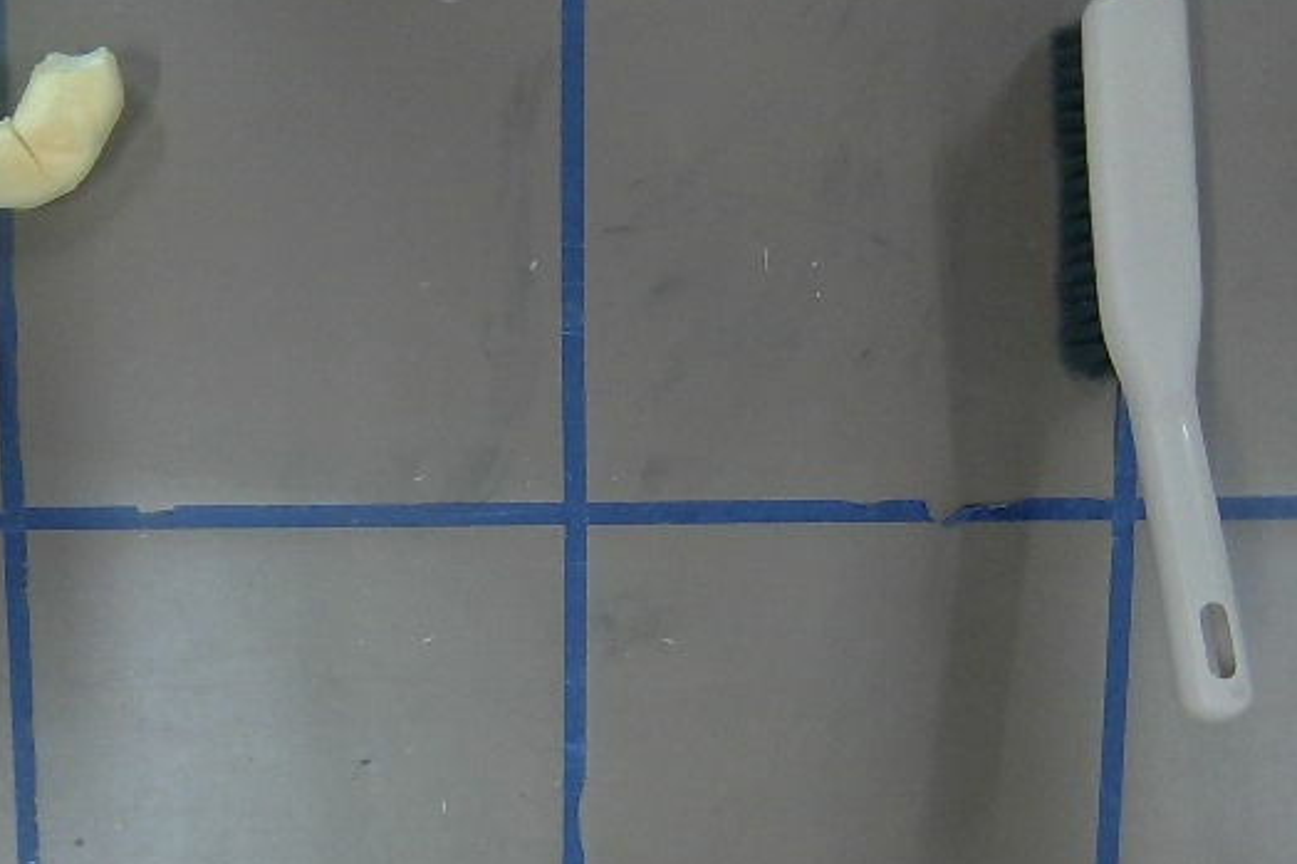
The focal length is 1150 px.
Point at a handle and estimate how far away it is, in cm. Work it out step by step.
Pixel: (1174, 466)
Edges: (1161, 399), (1220, 717)
Apparent size = √((1220 - 1161)² + (717 - 399)²) = 323 px
Actual size ≈ 12.1 cm
Depth = focal length × actual size / apparent size = 1150 × 12.1 / 323 = 43.1 cm
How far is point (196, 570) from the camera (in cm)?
50.1
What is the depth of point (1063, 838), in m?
0.512
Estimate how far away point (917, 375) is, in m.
0.491
